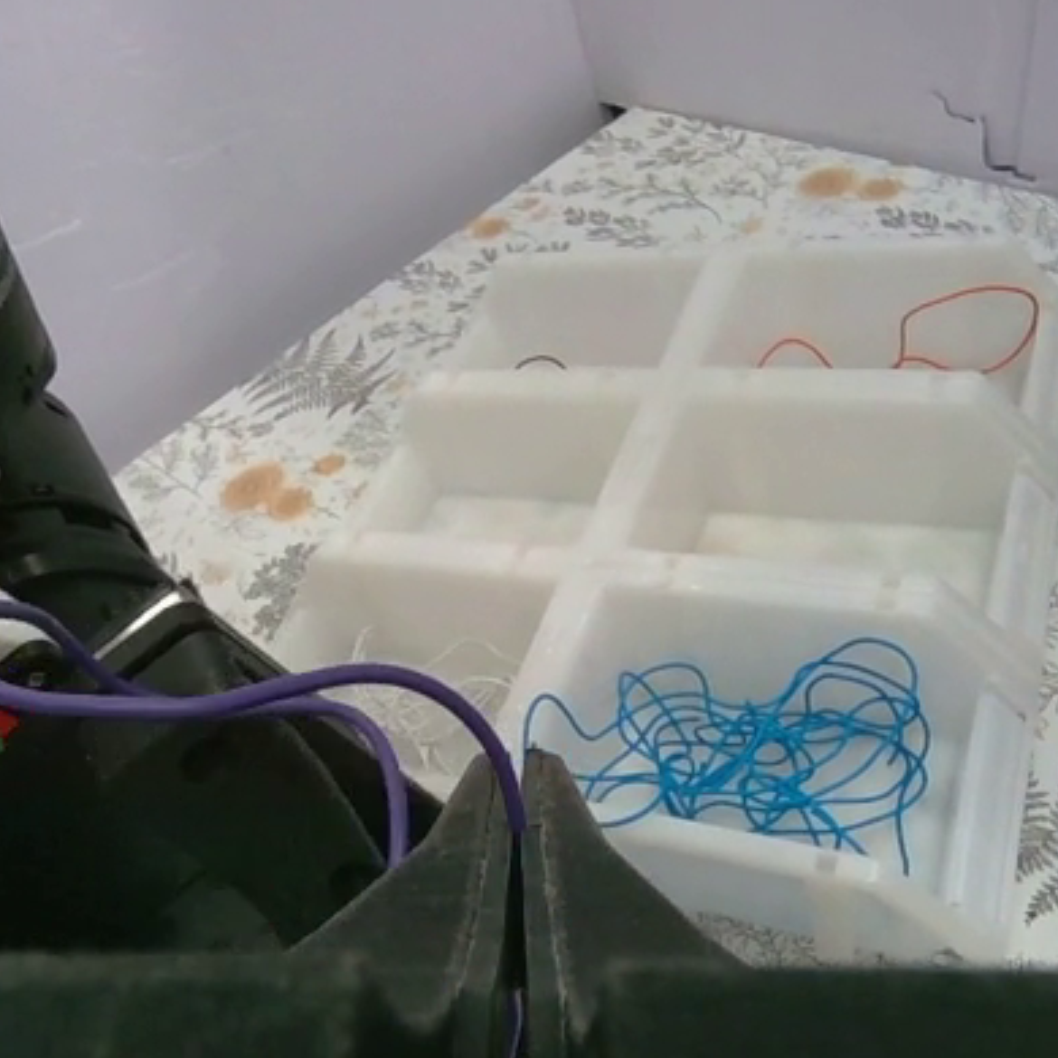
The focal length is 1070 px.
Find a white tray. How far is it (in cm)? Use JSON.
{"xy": [633, 508], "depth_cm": 47.3}
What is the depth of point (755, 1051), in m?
0.032
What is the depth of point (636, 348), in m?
0.647
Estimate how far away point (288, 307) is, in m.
0.850
